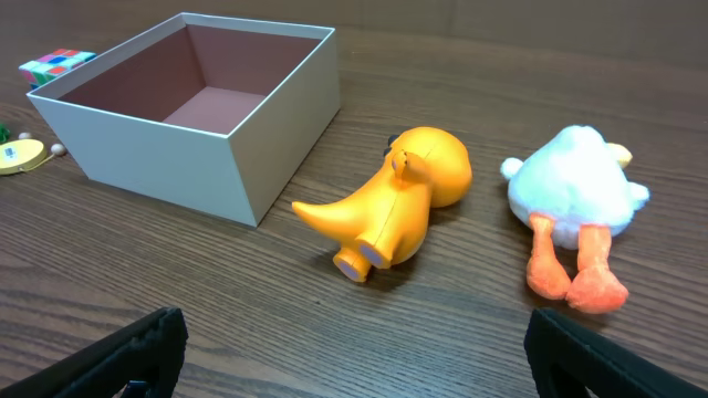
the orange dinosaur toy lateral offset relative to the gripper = 23 mm right.
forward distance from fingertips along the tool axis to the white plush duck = 145 mm.
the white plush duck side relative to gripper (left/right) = Right.
